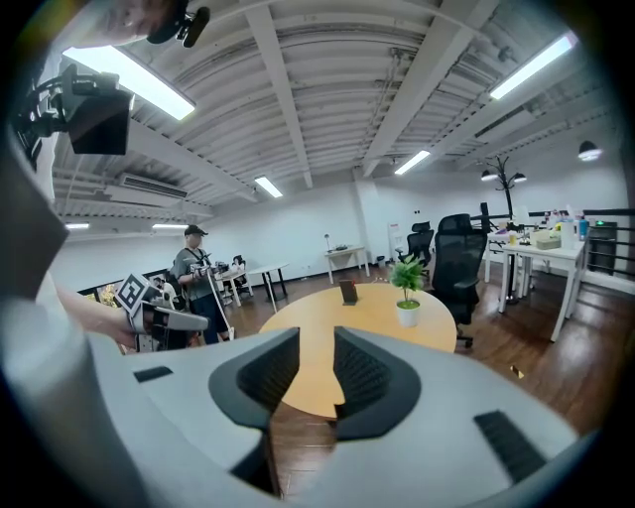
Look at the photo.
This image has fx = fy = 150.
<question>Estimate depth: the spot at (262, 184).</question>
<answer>around 266.5 centimetres</answer>
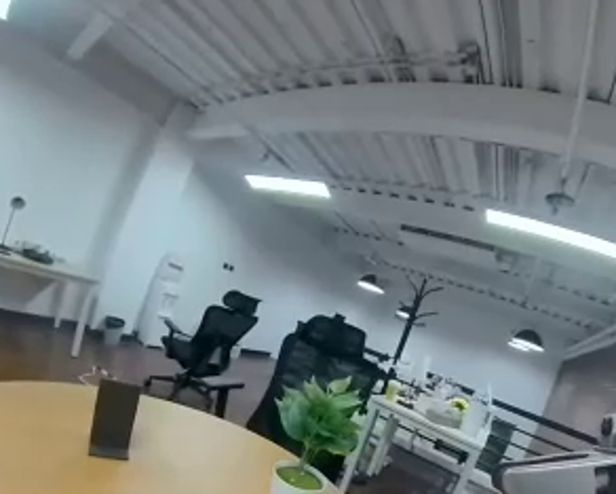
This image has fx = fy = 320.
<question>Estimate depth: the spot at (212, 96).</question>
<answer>around 370.0 centimetres</answer>
